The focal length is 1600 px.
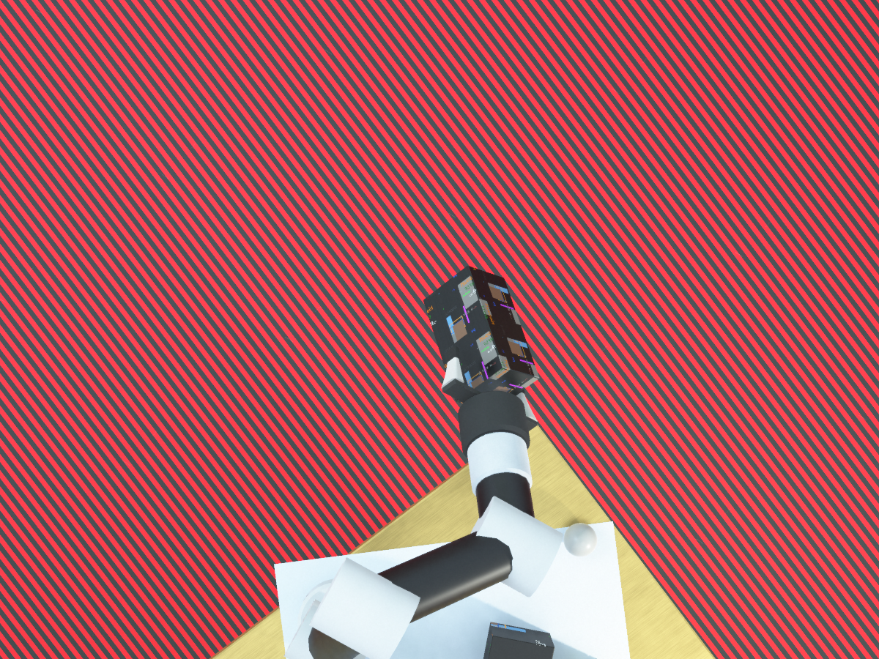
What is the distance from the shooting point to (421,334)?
104.40 inches

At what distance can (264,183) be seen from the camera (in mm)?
2647

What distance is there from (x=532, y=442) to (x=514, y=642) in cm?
23.7

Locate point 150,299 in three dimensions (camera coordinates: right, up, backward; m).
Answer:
(-0.479, 0.050, -2.650)

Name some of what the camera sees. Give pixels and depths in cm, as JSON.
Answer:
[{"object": "box", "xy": [482, 332], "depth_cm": 170.1}]

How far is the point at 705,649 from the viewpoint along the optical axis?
6.253 feet

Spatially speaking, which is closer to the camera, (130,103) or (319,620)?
(319,620)

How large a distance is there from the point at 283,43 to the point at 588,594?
1.166m

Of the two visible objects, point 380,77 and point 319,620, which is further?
point 380,77

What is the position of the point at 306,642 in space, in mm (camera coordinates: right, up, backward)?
(-143, -336, -1716)

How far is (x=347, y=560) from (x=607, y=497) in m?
1.258

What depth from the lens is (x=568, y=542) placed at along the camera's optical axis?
1870 millimetres

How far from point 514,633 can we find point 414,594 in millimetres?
433

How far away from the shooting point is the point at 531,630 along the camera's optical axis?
1.901 metres

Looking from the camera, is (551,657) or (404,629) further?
(551,657)

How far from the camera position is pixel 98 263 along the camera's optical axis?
2.649 meters

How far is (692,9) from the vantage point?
2.643m

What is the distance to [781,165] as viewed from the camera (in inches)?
104.22
